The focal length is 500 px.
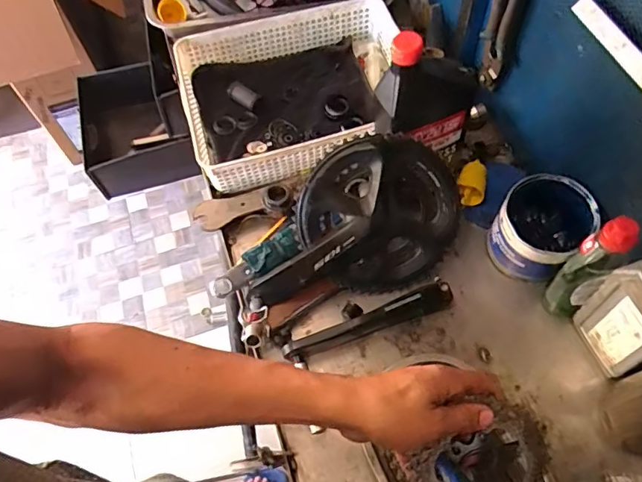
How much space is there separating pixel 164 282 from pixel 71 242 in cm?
36.5

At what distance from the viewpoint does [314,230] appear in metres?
0.590

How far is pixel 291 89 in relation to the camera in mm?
787

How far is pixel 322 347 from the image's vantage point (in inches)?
23.01

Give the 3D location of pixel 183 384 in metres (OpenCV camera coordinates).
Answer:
(-0.106, 0.111, 0.383)

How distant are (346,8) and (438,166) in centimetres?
35.6

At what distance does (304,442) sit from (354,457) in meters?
0.056

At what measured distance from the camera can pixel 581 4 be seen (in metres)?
0.461

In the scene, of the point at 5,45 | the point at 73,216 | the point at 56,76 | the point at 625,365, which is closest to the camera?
the point at 625,365

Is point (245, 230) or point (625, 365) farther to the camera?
point (245, 230)

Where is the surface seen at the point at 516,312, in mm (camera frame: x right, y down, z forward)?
(243, 89, 616)

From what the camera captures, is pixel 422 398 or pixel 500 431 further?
pixel 500 431

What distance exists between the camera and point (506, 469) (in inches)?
17.14

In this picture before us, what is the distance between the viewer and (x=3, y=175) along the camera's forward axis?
73.86 inches

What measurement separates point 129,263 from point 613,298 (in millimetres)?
1496

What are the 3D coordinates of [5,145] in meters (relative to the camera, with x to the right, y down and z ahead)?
(-1.180, -0.358, 1.863)

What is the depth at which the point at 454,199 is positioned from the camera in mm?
578

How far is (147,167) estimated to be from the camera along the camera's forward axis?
115.6 cm

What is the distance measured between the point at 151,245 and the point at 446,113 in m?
1.335

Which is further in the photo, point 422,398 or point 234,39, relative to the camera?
point 234,39

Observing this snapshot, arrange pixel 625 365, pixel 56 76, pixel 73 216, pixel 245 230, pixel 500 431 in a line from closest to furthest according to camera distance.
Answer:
1. pixel 500 431
2. pixel 625 365
3. pixel 245 230
4. pixel 56 76
5. pixel 73 216

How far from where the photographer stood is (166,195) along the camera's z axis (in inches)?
68.84

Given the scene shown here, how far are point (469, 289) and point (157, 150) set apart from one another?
80.1 centimetres
